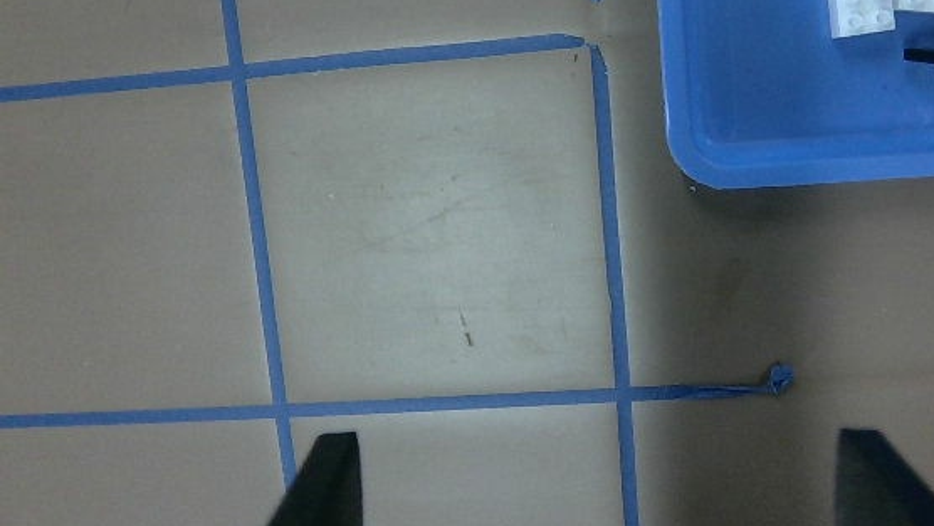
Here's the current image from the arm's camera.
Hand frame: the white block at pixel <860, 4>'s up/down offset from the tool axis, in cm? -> From the hand camera's perspective, the white block at pixel <860, 4> is offset from the gripper centerline by 11.5 cm up.
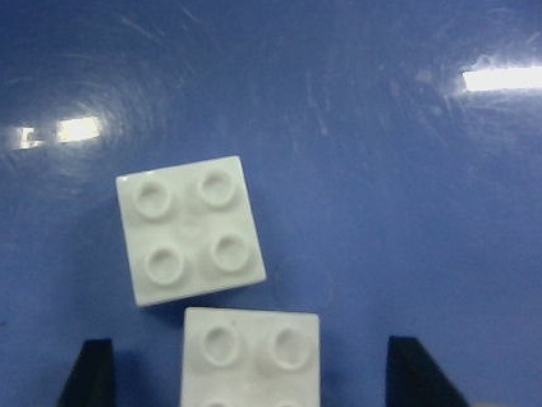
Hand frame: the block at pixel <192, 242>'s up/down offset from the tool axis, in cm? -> From the hand camera's perspective, the block at pixel <192, 242> is offset from the gripper centerline by 3.6 cm up.
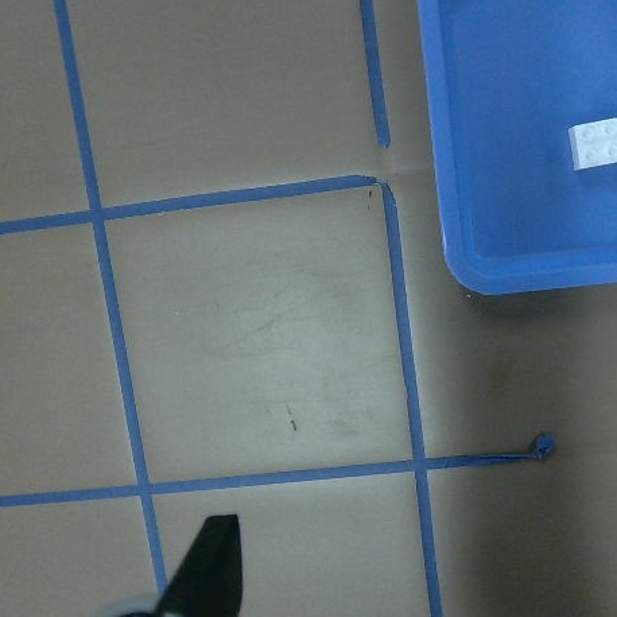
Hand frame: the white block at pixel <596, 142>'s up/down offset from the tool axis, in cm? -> From the hand camera's perspective, the white block at pixel <596, 142> is offset from the gripper centerline by 13.6 cm up.
